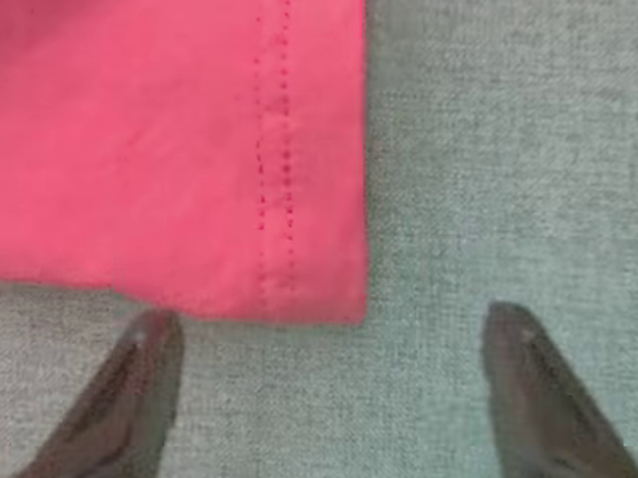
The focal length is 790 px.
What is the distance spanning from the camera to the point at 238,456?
148 mm

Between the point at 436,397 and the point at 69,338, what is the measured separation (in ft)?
0.233

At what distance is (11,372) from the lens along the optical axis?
0.500 feet

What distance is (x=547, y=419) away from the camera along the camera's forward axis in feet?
0.284

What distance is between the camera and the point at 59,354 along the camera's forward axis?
15.1cm

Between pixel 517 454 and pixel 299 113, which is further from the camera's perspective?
pixel 299 113

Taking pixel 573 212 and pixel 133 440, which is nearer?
pixel 133 440

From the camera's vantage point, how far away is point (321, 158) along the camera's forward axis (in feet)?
0.418

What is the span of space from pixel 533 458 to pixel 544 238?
6.6 cm

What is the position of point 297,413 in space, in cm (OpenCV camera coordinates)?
(-0.4, 3.3, 14.6)

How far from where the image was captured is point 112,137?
13.7cm

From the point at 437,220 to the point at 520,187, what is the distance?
0.016m

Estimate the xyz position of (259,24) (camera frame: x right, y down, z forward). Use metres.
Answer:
(-0.010, -0.035, 0.129)

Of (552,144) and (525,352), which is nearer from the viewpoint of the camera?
(525,352)

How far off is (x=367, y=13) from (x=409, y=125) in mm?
23

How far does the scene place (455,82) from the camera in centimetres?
14.7

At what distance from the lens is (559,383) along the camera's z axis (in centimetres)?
9.1

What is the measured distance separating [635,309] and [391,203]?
0.157ft

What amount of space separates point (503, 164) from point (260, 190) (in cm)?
4.7

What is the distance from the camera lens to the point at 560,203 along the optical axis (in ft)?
0.471

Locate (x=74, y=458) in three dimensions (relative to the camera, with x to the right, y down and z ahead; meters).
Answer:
(-0.026, 0.023, 0.081)
